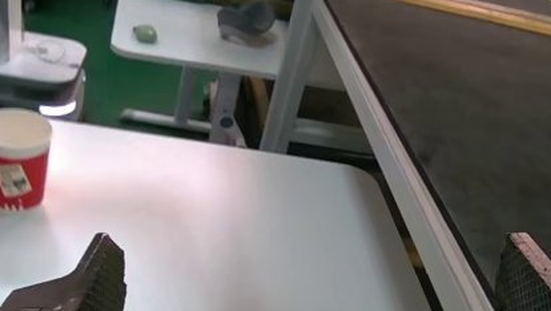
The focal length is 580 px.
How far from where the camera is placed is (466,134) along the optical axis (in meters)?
0.62

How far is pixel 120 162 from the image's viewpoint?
84.3cm

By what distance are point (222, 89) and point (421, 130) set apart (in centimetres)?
100.5

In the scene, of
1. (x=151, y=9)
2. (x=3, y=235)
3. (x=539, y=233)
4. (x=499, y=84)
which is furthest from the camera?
(x=151, y=9)

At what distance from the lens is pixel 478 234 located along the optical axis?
45.9 centimetres

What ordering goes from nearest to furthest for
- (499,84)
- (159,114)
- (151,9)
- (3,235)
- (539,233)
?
(539,233) → (3,235) → (499,84) → (151,9) → (159,114)

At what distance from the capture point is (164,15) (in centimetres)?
154.2

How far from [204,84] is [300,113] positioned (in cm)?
152.9

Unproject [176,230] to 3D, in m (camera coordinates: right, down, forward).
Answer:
(-0.127, 0.097, 0.737)

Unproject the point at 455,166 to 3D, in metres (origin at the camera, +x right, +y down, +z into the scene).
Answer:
(0.170, 0.011, 0.552)

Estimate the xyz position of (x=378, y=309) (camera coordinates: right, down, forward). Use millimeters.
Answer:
(123, 184, 681)

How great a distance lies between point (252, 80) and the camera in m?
1.55

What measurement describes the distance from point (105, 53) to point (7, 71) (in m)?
1.03

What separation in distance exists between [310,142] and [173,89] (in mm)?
1797

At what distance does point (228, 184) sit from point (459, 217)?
43.8 centimetres

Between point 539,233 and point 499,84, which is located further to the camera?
point 499,84

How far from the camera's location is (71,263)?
645 mm

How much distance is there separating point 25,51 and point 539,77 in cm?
195.2

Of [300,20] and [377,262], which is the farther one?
[300,20]

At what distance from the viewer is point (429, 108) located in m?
0.67

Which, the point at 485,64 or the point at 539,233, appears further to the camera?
the point at 485,64

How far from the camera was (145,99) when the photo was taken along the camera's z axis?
2.77m

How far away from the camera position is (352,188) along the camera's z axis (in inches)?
35.73
